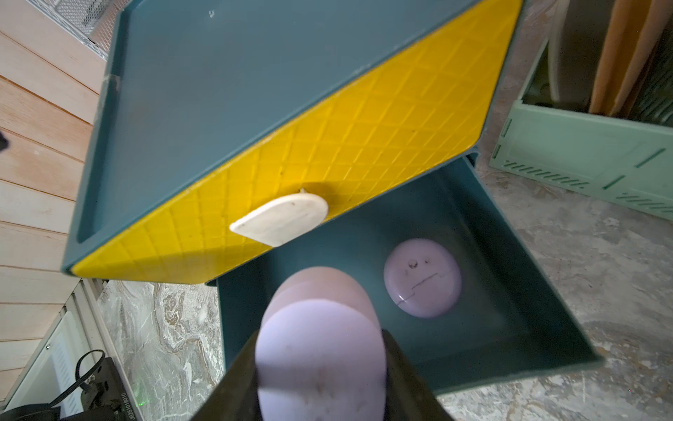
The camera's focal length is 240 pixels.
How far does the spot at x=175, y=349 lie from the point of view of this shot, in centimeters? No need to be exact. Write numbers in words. Thirty-five centimetres
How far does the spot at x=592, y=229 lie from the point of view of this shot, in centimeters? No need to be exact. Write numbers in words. Twenty centimetres
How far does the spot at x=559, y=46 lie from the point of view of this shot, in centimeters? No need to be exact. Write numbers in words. Eighteen centimetres
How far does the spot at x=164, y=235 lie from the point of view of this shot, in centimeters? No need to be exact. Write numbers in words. Ten centimetres
